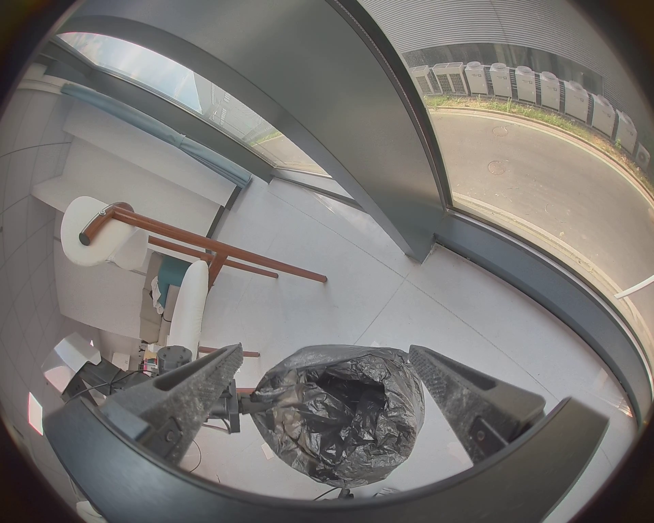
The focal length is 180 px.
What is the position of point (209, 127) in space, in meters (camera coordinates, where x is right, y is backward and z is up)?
(-0.825, -0.928, 0.958)

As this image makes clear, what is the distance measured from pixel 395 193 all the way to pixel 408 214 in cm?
6.3

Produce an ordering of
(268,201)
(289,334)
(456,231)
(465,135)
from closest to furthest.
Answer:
1. (465,135)
2. (456,231)
3. (289,334)
4. (268,201)

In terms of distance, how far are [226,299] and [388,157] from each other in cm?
142.0

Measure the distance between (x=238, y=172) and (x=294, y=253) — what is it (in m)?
1.534

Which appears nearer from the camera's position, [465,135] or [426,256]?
[465,135]

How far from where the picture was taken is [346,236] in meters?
0.629

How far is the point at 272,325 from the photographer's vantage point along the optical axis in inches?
30.25

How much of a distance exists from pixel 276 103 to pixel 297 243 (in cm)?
70.2

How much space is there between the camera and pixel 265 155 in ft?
3.566

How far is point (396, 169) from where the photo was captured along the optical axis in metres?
0.226

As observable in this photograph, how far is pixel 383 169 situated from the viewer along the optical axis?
214 millimetres

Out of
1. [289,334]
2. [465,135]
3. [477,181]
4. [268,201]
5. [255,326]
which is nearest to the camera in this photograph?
[465,135]

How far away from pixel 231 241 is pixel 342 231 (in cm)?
134.3

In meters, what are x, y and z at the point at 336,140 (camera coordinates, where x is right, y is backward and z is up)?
(0.012, -0.164, 0.127)

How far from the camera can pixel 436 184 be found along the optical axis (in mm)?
294

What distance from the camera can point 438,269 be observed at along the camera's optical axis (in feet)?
1.295

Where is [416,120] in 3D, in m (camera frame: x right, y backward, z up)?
(0.133, -0.196, 0.204)

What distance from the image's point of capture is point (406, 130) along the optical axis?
0.198 metres

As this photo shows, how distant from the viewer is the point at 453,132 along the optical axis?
0.199 meters

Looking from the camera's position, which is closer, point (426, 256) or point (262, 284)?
point (426, 256)

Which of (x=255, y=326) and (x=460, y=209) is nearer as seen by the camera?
(x=460, y=209)

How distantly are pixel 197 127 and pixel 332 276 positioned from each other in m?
1.396
